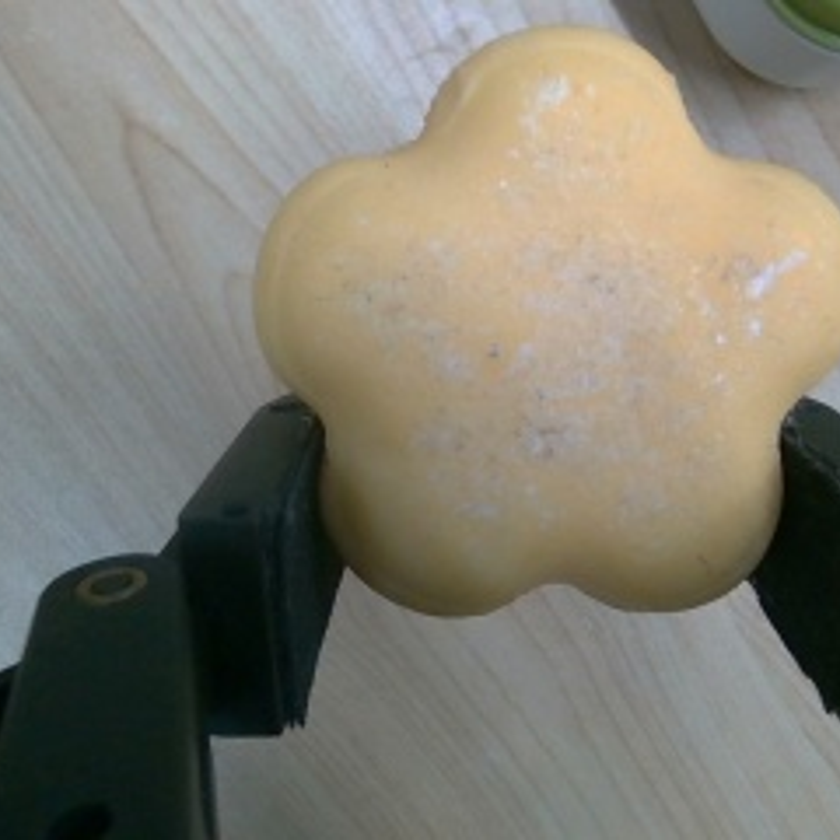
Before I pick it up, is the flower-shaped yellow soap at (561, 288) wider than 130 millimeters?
no

